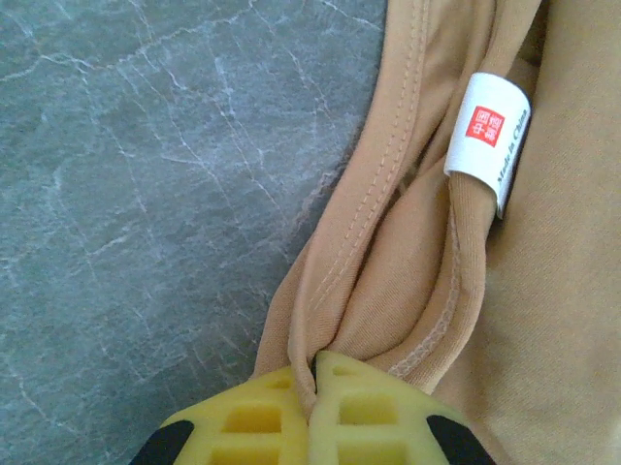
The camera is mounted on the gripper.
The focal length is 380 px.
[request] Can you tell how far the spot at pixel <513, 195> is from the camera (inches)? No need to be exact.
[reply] 4 inches
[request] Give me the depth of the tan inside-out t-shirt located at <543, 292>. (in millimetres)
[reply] 92 millimetres
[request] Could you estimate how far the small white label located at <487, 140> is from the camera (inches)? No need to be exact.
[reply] 4 inches
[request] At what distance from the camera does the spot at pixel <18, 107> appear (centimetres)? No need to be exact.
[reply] 9 centimetres
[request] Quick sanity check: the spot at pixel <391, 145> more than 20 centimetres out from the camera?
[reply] nope
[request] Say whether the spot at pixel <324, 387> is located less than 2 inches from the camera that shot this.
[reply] nope
